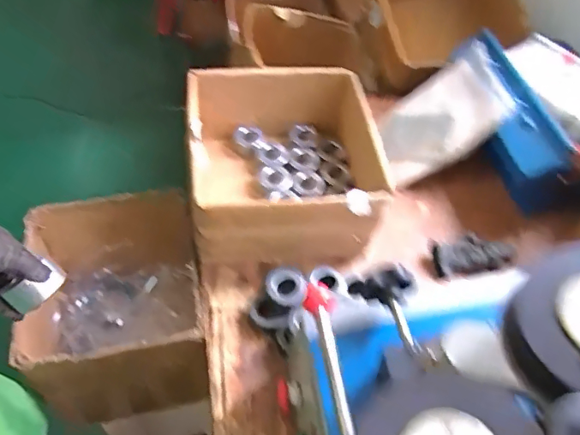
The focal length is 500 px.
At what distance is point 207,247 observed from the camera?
82.8cm

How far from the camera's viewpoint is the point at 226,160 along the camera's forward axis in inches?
40.10

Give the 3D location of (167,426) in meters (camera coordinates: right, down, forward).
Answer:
(-0.284, 0.484, 1.170)

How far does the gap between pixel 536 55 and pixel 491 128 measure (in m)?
0.248

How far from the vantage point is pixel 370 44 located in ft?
4.142

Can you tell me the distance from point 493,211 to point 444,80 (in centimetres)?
29.0

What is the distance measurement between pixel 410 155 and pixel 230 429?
24.35 inches

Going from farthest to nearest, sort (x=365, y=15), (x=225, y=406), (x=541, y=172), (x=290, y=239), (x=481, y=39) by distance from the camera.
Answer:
1. (x=365, y=15)
2. (x=481, y=39)
3. (x=541, y=172)
4. (x=290, y=239)
5. (x=225, y=406)

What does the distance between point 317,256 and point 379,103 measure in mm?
480

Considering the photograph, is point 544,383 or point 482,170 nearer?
point 544,383

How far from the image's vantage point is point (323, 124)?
1.012m

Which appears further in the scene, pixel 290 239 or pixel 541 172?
pixel 541 172

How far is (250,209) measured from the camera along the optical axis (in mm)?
769

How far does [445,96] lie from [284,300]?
57.7 cm

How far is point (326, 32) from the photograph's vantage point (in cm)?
138.1

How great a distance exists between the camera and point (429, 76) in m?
1.113

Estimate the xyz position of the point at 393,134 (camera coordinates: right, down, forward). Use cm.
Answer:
(22.3, -17.8, 108.6)

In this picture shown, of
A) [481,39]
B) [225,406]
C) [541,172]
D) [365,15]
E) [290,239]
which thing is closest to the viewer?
[225,406]

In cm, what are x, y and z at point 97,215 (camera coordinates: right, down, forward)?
(-35.6, -0.4, 93.3)

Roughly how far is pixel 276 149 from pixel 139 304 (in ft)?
1.439

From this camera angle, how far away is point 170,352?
0.802 metres

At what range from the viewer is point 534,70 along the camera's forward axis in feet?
3.493

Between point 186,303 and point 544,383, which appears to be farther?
point 186,303
